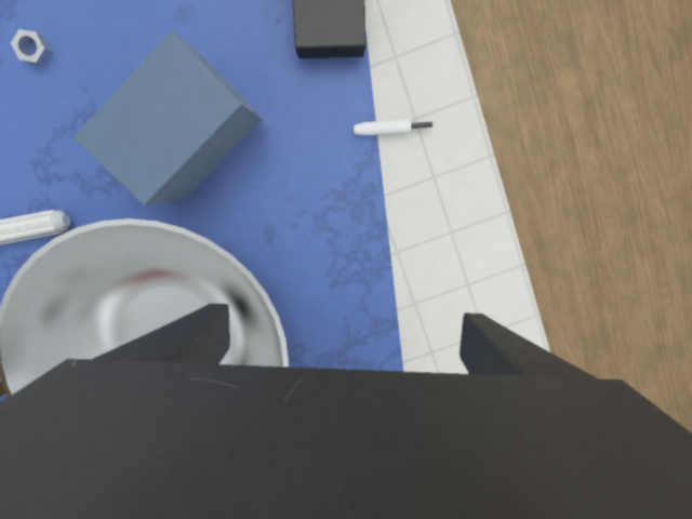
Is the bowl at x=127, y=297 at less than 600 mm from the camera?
Yes.
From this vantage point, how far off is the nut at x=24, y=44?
237 mm.
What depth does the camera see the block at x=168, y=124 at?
197 mm.
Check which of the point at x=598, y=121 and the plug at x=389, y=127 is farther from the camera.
The point at x=598, y=121.
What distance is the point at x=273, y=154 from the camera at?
255 mm.
